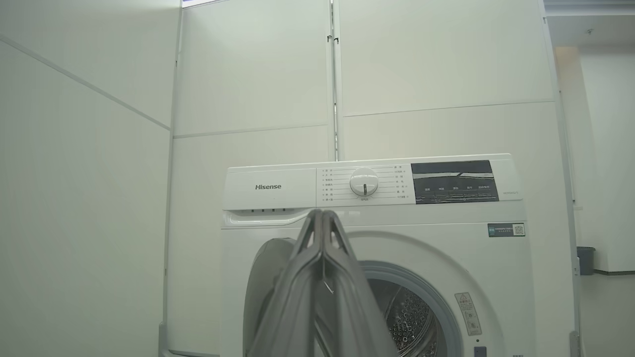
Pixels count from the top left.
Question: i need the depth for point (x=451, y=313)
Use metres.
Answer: 0.405 metres

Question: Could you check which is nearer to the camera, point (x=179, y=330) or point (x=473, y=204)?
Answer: Point (x=473, y=204)

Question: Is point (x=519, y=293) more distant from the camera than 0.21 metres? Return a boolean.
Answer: True

